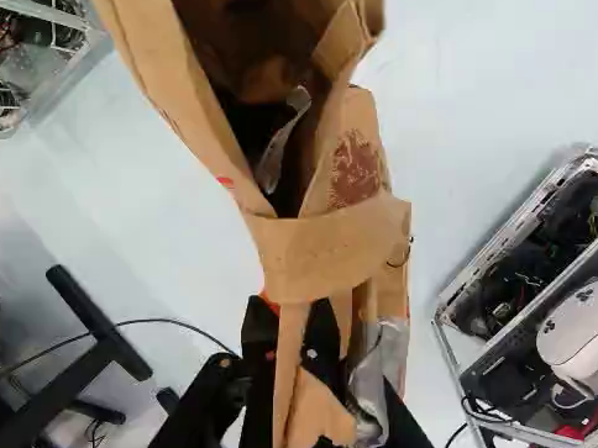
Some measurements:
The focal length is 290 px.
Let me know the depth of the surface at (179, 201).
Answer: ~0.940 m.
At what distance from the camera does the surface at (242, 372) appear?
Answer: ~0.122 m.
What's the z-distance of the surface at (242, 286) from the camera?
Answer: ~1.000 m.
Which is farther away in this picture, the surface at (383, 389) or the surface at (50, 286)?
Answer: The surface at (50, 286).
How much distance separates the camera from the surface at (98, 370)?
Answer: ~1.026 m.
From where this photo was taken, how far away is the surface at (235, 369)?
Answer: ~0.122 m.
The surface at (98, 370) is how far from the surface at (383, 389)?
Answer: ~1.287 m.
